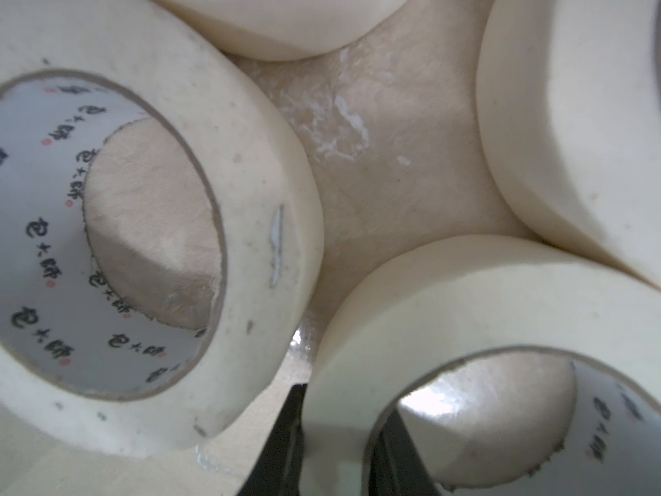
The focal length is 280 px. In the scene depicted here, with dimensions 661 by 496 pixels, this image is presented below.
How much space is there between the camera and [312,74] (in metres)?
0.088

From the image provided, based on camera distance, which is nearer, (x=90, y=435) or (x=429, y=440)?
(x=90, y=435)

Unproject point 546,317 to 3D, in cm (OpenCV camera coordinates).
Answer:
(4.9, 1.5, 6.0)

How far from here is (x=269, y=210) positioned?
0.215 ft

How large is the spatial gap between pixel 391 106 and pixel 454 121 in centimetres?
2.0

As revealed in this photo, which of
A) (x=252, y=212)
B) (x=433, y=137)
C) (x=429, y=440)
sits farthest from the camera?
(x=429, y=440)

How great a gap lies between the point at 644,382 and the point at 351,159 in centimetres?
9.2

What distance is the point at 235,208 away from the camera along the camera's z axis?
66 millimetres

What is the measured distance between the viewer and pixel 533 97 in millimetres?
58

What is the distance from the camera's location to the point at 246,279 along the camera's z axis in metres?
0.067

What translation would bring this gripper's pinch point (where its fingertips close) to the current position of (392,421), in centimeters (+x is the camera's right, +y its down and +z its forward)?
(1.2, -0.4, -2.0)

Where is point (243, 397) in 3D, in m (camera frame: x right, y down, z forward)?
(-0.022, 0.035, 0.073)

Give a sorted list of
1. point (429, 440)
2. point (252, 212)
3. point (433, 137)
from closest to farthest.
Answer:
point (252, 212) < point (433, 137) < point (429, 440)

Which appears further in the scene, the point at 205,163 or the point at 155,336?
the point at 155,336

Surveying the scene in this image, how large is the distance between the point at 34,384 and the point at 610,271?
0.152 metres

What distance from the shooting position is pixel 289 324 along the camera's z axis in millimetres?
68

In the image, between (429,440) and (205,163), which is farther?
(429,440)

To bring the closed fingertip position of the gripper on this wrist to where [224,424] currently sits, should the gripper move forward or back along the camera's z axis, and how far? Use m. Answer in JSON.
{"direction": "back", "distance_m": 0.021}

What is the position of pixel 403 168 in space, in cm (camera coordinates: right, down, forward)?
(2.4, -2.5, 9.0)

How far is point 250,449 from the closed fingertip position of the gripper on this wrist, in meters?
0.056

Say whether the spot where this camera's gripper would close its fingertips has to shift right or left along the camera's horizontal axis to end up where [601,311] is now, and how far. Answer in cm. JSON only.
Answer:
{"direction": "right", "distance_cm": 5.6}

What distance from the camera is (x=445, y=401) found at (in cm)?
10.3

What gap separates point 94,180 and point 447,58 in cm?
13.0

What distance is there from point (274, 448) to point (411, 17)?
4.63 inches

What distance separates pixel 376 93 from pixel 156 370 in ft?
0.352

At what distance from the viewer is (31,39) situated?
0.218 ft

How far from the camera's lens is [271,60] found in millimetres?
87
